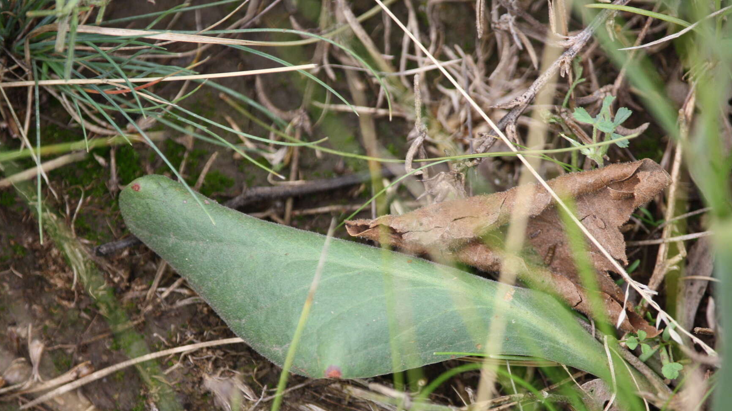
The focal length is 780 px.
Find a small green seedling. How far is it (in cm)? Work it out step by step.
Location: (600, 126)
Edges: (586, 156), (615, 97)
Apparent size = √((615 − 586)² + (156 − 97)²) = 66 px
True size ≈ 1.4 cm
Distance from the camera = focal length × true size / apparent size = 780 × 1.4 / 66 = 16.5 cm
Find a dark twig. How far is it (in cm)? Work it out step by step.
Location: (258, 196)
Edges: (95, 248), (387, 171)
Apparent size = √((387 − 95)² + (248 − 171)²) = 302 px
True size ≈ 7.2 cm
Distance from the camera = focal length × true size / apparent size = 780 × 7.2 / 302 = 18.6 cm
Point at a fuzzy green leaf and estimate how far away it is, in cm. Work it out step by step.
Location: (347, 293)
Edges: (129, 227), (605, 365)
Apparent size = √((605 − 129)² + (365 − 227)²) = 496 px
True size ≈ 10.4 cm
Distance from the camera = focal length × true size / apparent size = 780 × 10.4 / 496 = 16.4 cm
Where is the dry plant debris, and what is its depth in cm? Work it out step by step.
Location: (543, 232)
Edges: (348, 232), (669, 182)
Apparent size = √((669 − 348)² + (232 − 182)²) = 325 px
True size ≈ 7.1 cm
Distance from the camera = focal length × true size / apparent size = 780 × 7.1 / 325 = 17.0 cm
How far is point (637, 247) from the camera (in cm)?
18.4
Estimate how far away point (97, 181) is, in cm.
18.5
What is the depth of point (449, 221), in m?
0.170
